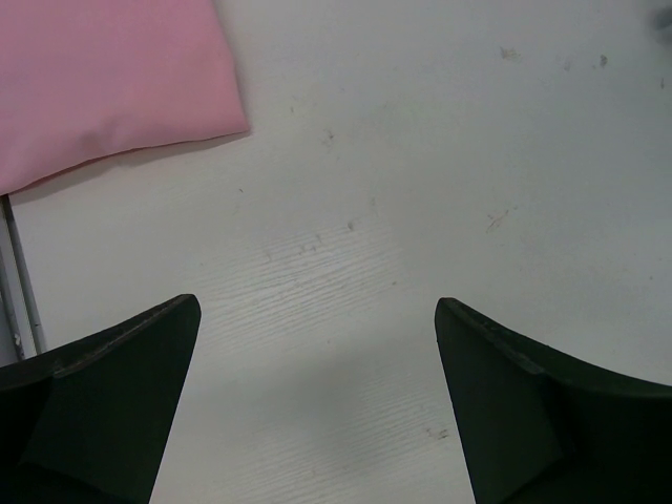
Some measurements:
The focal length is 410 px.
Operator: Compare the depth of pixel column 520, row 374 and pixel column 373, row 400; which is closer to the camera?
Robot: pixel column 520, row 374
Operator: Pixel column 43, row 311 — depth in cm?
Robot: 34.4
Operator: Tell me how far into the scene pixel column 321, row 326 sits, measured from the camera. Give it in cm.
Robot: 34.6
Operator: Distance of pixel column 124, row 201 from camera < 20 centimetres? Write 1 for yes and 0 for no.
Robot: 0
Operator: In three-dimensional space, how far apart are pixel column 166, row 166 and pixel column 200, row 107 in cm?
Robot: 6.5
